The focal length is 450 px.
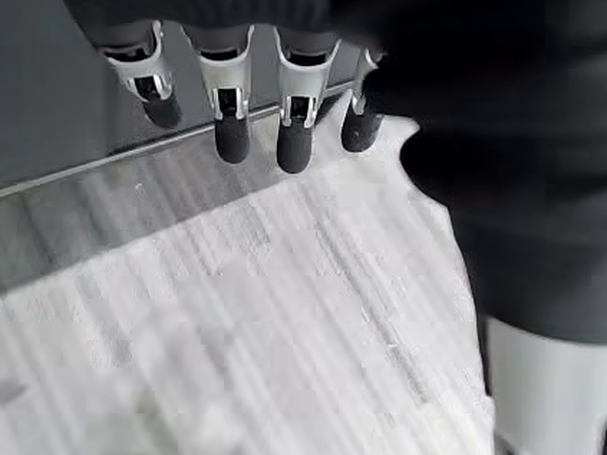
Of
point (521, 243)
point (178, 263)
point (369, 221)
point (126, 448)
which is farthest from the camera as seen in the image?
point (369, 221)

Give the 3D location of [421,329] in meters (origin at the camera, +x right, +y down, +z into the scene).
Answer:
(0.200, 0.174, 0.778)

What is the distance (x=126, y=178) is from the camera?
680 millimetres

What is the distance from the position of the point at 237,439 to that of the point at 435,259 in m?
0.47

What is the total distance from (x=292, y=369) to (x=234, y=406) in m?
0.10

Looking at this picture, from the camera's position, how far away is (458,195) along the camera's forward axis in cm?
6.6

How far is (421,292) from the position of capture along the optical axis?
2.647ft

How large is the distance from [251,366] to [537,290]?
24.50 inches

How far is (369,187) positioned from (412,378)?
0.34 metres

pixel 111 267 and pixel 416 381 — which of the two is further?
pixel 416 381

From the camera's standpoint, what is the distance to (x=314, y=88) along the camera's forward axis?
0.15 meters

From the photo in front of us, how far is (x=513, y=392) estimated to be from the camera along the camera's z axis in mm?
76

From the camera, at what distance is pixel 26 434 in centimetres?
52.2

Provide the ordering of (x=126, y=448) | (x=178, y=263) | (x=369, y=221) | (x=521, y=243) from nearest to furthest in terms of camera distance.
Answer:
1. (x=521, y=243)
2. (x=126, y=448)
3. (x=178, y=263)
4. (x=369, y=221)

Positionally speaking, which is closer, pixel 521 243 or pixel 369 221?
pixel 521 243

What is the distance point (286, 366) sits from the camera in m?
0.67

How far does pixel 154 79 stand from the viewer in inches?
5.94

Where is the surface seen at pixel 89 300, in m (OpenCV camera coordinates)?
(-0.291, 0.100, 0.597)

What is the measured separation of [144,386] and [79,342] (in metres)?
0.10

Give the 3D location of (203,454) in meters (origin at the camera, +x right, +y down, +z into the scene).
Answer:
(-0.133, 0.299, 0.583)

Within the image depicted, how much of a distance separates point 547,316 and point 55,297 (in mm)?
639

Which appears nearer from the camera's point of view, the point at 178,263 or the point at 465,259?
the point at 465,259

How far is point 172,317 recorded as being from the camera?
0.63 meters
